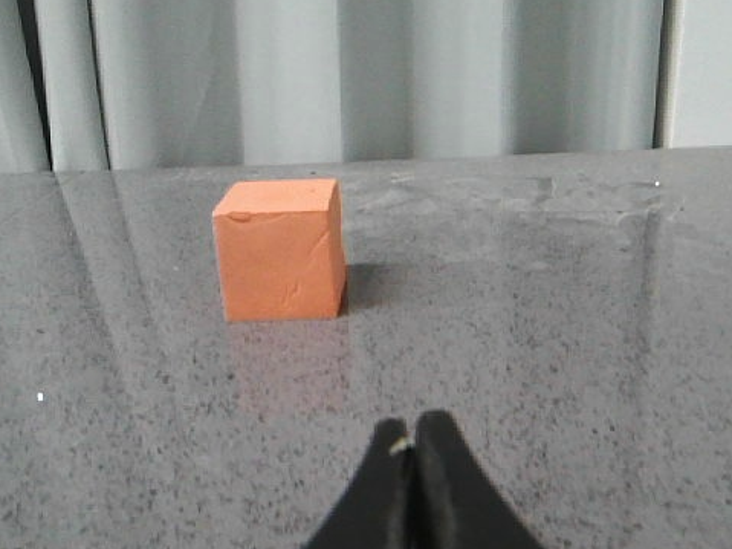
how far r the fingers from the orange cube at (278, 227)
28.3 centimeters.

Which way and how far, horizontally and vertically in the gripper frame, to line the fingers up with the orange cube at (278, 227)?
7.3 centimeters left and 4.5 centimeters down.

